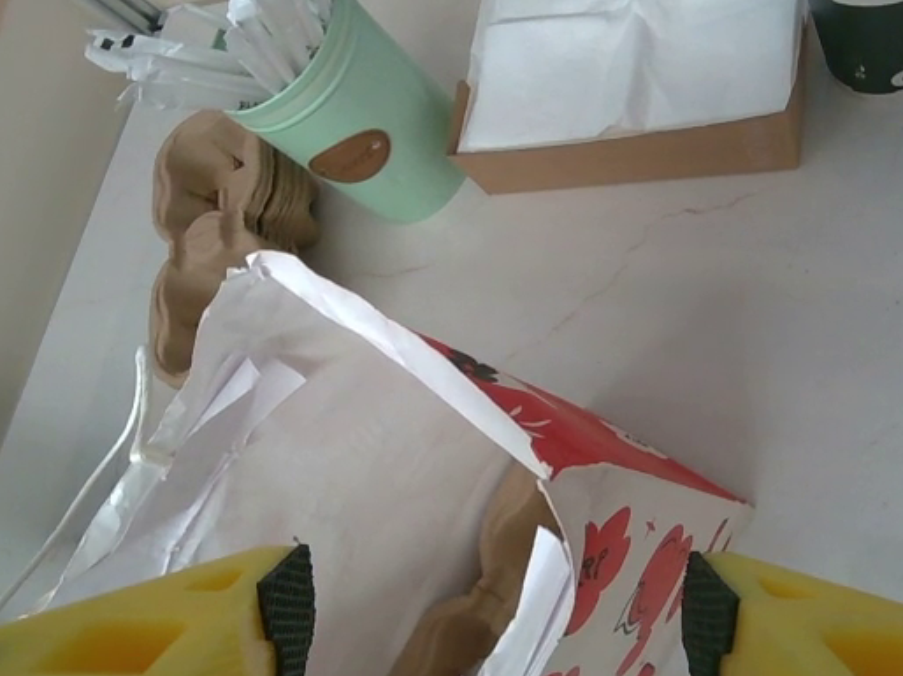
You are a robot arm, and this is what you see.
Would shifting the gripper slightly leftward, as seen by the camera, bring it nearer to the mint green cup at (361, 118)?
yes

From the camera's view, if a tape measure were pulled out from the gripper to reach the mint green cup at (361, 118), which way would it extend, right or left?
left

